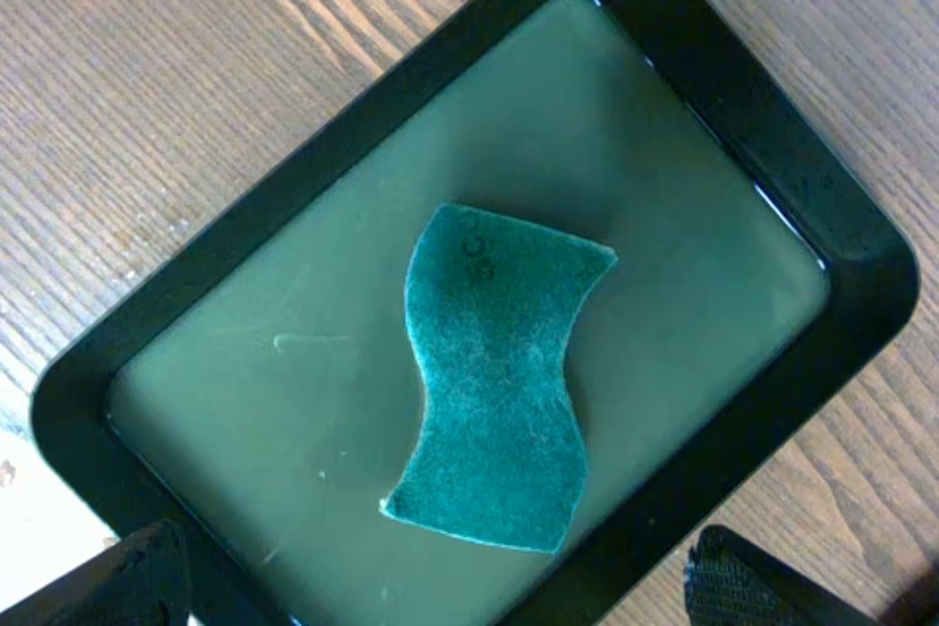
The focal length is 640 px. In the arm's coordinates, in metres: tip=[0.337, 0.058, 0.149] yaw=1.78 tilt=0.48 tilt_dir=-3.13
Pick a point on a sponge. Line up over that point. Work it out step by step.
Sponge: at (495, 378)
Spot straight below the gripper: (395, 425)
Offset right in the picture: about 0.034 m
Offset up in the picture: about 0.019 m
Picture right, in the arm's axes = (cos(yaw), sin(yaw)) = (cos(1.78), sin(1.78)) = (-0.208, 0.978)
Picture up, in the arm's axes = (-sin(yaw), cos(yaw)) = (-0.978, -0.208)
Move = offset right * picture right + offset up * picture up = 0.034 * (-0.208, 0.978) + 0.019 * (-0.978, -0.208) = (-0.026, 0.029) m
Target = tip + move = (0.337, 0.058) + (-0.026, 0.029) = (0.311, 0.087) m
Length of the move = sqrt((-0.026)^2 + 0.029^2) = 0.039 m
Lined up already (within 0.02 m)? 0.039 >= 0.02, so no
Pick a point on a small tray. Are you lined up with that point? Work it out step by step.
Small tray: at (770, 142)
Spot straight below the gripper: (395, 425)
Offset right in the picture: about 0.141 m
Offset up in the picture: about 0.110 m
Picture right, in the arm's axes = (cos(yaw), sin(yaw)) = (cos(1.78), sin(1.78)) = (-0.208, 0.978)
Picture up, in the arm's axes = (-sin(yaw), cos(yaw)) = (-0.978, -0.208)
Move = offset right * picture right + offset up * picture up = 0.141 * (-0.208, 0.978) + 0.110 * (-0.978, -0.208) = (-0.137, 0.115) m
Target = tip + move = (0.337, 0.058) + (-0.137, 0.115) = (0.200, 0.173) m
Length of the move = sqrt((-0.137)^2 + 0.115^2) = 0.179 m
Lined up (within 0.02 m)? 0.179 >= 0.02, so no
